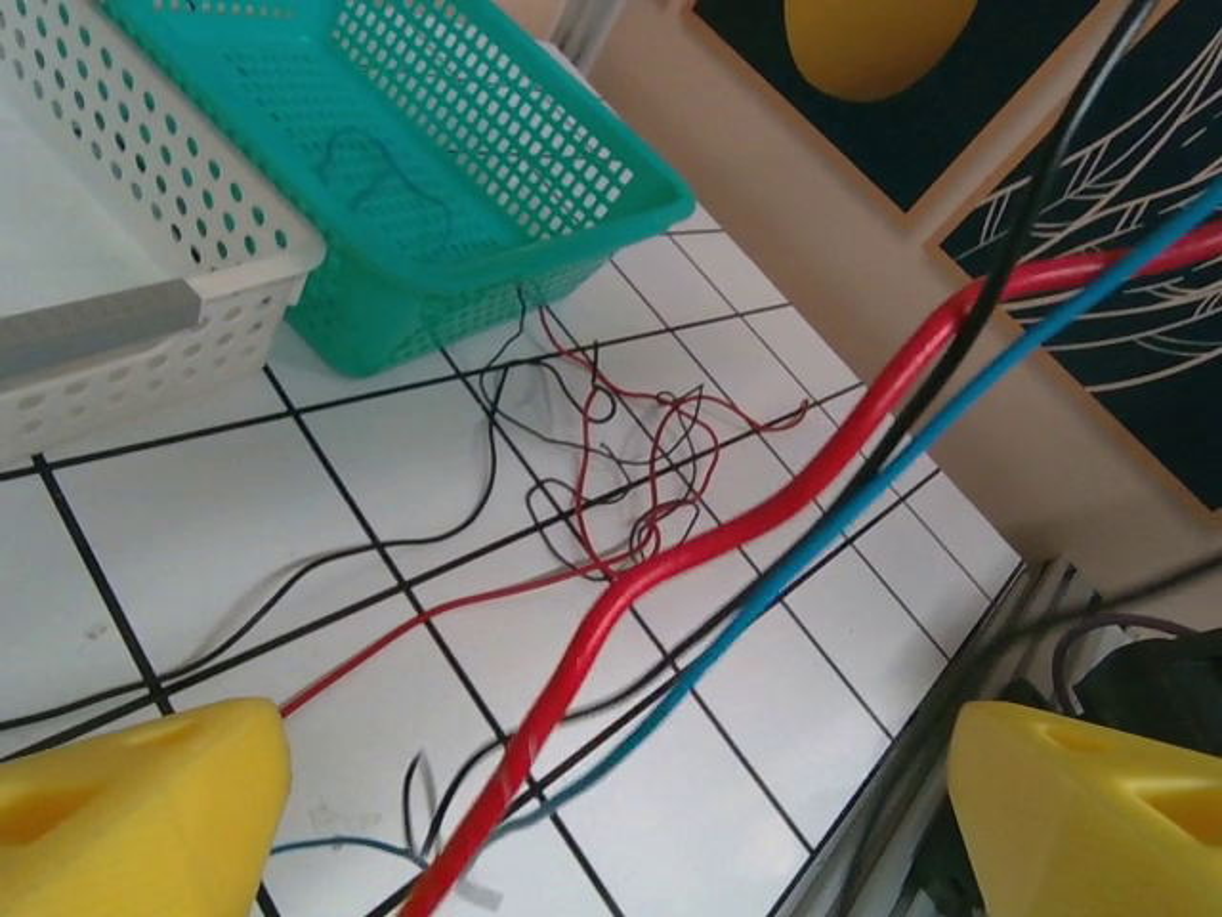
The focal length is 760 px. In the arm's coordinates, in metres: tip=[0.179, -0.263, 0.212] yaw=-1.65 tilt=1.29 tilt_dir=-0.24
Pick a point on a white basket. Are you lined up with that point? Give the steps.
White basket: pixel (142, 148)
Where the gripper would land if lowered vertically: below the image
Offset right in the image: about -0.162 m
Offset up in the image: about 0.297 m
Image right, in the arm's axes = (cos(yaw), sin(yaw)) = (cos(-1.65), sin(-1.65)) = (-0.079, -0.997)
Image up, in the arm's axes = (-sin(yaw), cos(yaw)) = (0.997, -0.079)
Move = offset right * image right + offset up * image up = -0.162 * (-0.079, -0.997) + 0.297 * (0.997, -0.079) = (0.309, 0.138) m
New position = tip + move = (0.179, -0.263) + (0.309, 0.138) = (0.488, -0.125) m
Distance to move = sqrt(0.309^2 + 0.138^2) = 0.338 m
Lined up (within 0.02 m)? 0.338 >= 0.02, so no
